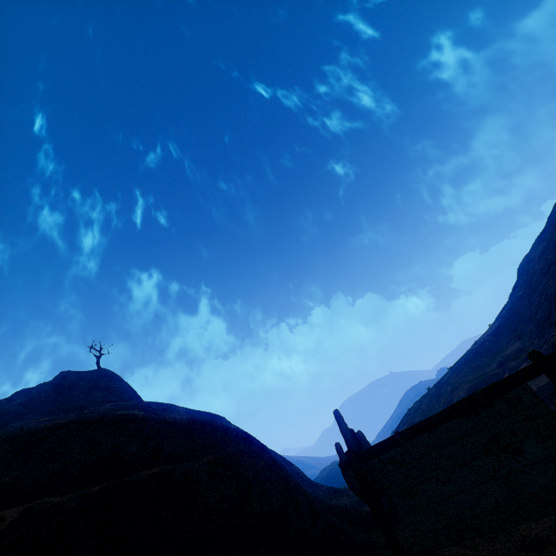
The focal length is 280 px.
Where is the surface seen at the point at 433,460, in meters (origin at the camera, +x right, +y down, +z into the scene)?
(2.12, 2.50, 3.79)

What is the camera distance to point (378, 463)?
4.19 m

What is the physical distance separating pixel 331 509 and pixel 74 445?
966 centimetres

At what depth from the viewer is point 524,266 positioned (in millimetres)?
39906

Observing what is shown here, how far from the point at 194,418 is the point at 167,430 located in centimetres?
112

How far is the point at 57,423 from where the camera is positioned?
9578 mm

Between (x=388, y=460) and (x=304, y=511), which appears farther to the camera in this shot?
(x=304, y=511)

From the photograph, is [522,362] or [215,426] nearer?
[215,426]

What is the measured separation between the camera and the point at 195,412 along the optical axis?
27.9m

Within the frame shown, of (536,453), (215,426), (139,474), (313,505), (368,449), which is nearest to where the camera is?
(536,453)

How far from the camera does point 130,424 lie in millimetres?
10117

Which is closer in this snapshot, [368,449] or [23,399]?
[368,449]

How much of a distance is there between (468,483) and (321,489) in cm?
2558

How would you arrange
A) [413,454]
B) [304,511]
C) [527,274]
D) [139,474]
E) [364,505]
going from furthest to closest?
1. [527,274]
2. [364,505]
3. [304,511]
4. [139,474]
5. [413,454]

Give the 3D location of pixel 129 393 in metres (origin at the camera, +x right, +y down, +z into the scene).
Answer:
(-15.79, 12.37, 29.64)

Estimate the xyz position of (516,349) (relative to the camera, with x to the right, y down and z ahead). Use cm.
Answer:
(2165, 651, 2523)

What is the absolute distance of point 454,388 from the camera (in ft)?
99.6

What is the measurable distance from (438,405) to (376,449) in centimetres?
3551

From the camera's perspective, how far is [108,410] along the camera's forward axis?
1791 cm

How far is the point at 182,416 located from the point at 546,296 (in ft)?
107

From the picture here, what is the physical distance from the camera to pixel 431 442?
386 cm

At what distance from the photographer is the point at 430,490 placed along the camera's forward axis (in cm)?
373

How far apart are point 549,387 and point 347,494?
633 inches
